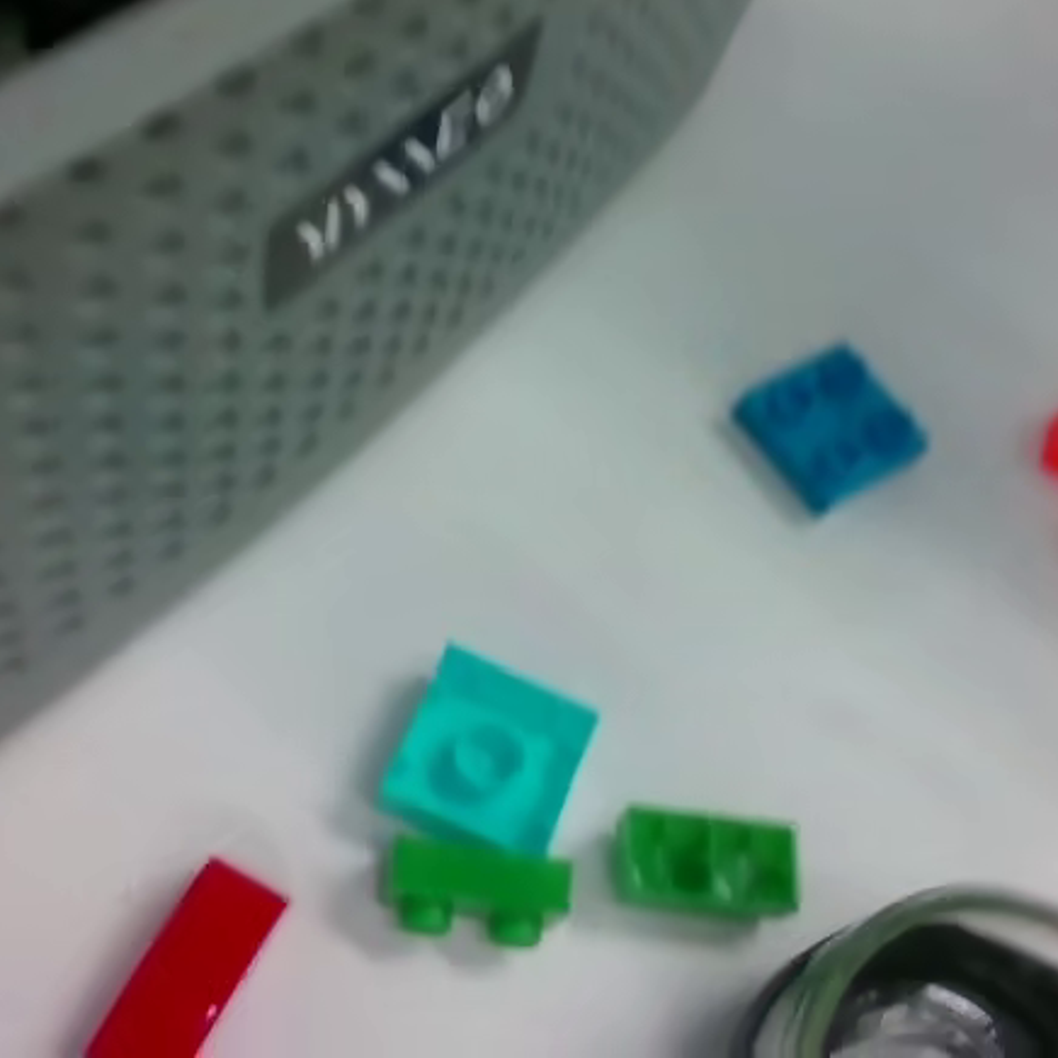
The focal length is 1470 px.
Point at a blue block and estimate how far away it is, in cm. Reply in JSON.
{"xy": [488, 755], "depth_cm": 26.7}
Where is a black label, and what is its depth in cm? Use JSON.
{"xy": [343, 214], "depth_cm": 20.7}
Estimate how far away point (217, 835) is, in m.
0.261
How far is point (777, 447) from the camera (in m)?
0.321
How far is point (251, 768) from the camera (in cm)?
26.8
